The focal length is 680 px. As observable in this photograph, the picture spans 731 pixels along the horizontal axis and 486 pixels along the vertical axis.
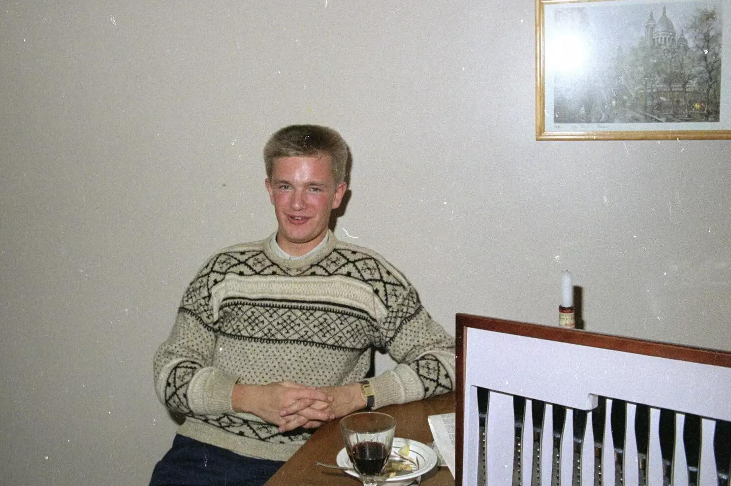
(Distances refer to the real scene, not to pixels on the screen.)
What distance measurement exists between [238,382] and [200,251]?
622 mm

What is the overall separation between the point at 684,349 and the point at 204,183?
1654mm

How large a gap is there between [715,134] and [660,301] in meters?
0.44

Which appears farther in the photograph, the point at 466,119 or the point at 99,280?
the point at 99,280

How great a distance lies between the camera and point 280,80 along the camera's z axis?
202 centimetres

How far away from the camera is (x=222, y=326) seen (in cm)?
174

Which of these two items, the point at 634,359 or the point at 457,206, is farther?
the point at 457,206

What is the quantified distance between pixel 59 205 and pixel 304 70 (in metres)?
0.99

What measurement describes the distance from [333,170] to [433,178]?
0.33m

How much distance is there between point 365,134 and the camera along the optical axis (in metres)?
1.96

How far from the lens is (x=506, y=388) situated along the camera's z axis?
2.90 ft

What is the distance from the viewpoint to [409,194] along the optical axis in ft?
6.39

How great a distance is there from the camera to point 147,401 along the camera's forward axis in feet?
7.47

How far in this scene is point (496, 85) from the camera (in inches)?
72.6

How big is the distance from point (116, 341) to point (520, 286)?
1345mm

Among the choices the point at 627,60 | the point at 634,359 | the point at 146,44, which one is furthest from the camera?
the point at 146,44

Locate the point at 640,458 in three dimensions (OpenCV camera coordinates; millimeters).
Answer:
(323, 253, 807)

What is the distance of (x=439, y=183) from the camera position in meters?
1.92

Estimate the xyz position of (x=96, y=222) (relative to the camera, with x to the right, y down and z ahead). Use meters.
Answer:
(-0.89, -0.07, 2.26)

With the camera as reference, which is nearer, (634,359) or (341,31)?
(634,359)

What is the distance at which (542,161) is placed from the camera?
1.84 m

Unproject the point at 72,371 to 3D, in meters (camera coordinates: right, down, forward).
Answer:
(-1.02, 0.45, 2.37)

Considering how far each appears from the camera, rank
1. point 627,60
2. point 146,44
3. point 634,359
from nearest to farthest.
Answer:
point 634,359 < point 627,60 < point 146,44
